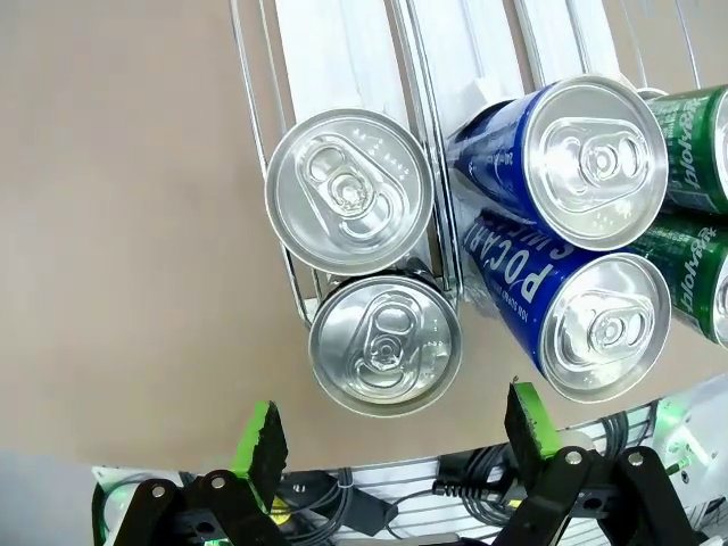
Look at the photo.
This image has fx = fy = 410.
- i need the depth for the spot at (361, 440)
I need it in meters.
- About 0.291 meters from the camera.
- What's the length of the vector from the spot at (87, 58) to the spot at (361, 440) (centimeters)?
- Around 35.1 centimeters.
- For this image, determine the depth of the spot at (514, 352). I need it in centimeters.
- Around 26.8 centimeters.
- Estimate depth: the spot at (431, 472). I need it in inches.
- That's 18.3 inches.
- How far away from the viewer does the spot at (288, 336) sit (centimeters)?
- The camera is 27.0 centimeters from the spot at (288, 336).
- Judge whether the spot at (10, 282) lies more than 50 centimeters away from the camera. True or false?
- False
